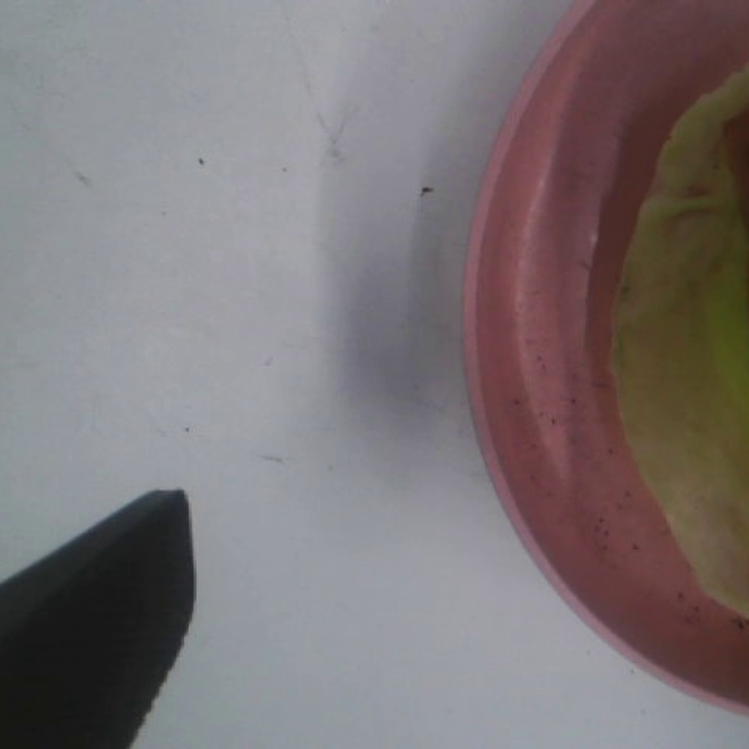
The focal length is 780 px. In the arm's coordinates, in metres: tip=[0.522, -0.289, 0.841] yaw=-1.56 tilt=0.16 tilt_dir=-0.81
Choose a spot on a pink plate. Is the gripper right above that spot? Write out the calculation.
Pink plate: at (626, 63)
Where the gripper would land: (438, 374)
Error right in the image ~ 0.046 m
Error up in the image ~ 0.079 m
Image right, in the arm's axes = (cos(yaw), sin(yaw)) = (cos(-1.56), sin(-1.56)) = (0.011, -1.000)
Image up, in the arm's axes = (-sin(yaw), cos(yaw)) = (1.000, 0.011)
Move = error right * image right + error up * image up = 0.046 * (0.011, -1.000) + 0.079 * (1.000, 0.011) = (0.080, -0.045) m
New position = tip + move = (0.522, -0.289) + (0.080, -0.045) = (0.602, -0.334) m
Distance to move = sqrt(0.080**2 + (-0.045)**2) = 0.092 m
Lined up (within 0.02 m)? 0.092 >= 0.02, so no
